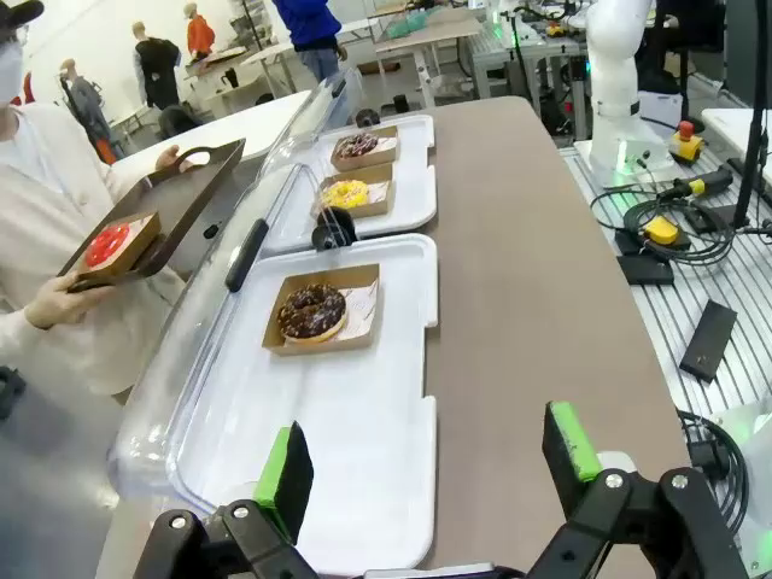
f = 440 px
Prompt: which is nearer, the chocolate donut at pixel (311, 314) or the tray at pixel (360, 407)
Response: the tray

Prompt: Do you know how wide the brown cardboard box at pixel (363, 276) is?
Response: roughly 14.4 centimetres

